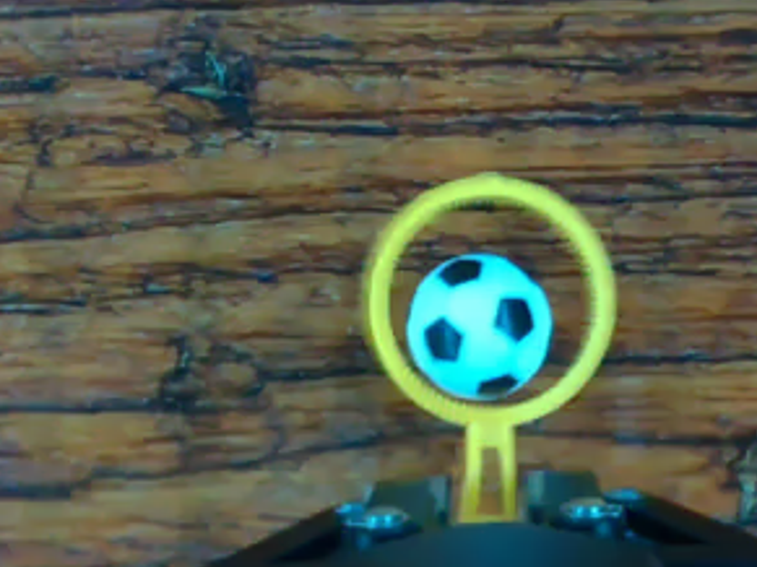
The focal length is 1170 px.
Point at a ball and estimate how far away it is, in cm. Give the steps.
Pixel: (479, 326)
Edges: (426, 275), (529, 378)
Size in the image = √((529 - 426)² + (378 - 275)²) = 146 px
Real size ≈ 3.5 cm
Depth = focal length · real size / size in the image = 1170 · 3.5 / 146 = 28.0 cm
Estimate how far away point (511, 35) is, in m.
0.309
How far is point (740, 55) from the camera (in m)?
0.309
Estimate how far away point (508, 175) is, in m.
0.308
